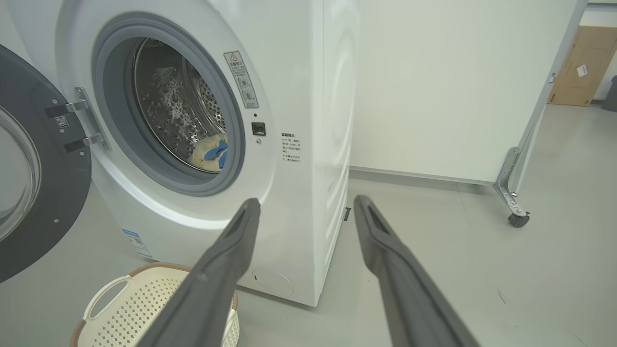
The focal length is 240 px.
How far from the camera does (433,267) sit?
694 mm

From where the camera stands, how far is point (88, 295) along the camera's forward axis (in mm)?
642

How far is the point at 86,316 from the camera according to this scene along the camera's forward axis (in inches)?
17.36

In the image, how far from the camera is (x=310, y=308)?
593 millimetres

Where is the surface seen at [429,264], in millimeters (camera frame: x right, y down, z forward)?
(366, 279, 707)

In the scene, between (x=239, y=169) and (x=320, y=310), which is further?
(x=320, y=310)

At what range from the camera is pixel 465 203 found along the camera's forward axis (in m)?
0.963

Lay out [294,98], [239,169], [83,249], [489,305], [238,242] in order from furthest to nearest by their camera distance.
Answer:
1. [83,249]
2. [489,305]
3. [239,169]
4. [294,98]
5. [238,242]

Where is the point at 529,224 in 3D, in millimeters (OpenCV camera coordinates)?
(809, 196, 840)

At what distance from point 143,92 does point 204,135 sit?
0.664 feet

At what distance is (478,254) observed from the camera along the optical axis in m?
0.734

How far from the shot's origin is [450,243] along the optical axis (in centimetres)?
78.0

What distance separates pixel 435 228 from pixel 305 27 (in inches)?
32.33

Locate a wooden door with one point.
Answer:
(576, 67)

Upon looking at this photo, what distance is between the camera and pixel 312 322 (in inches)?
22.25

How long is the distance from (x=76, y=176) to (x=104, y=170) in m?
0.066

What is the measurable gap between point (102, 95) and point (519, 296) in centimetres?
107.8

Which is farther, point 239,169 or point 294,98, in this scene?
point 239,169
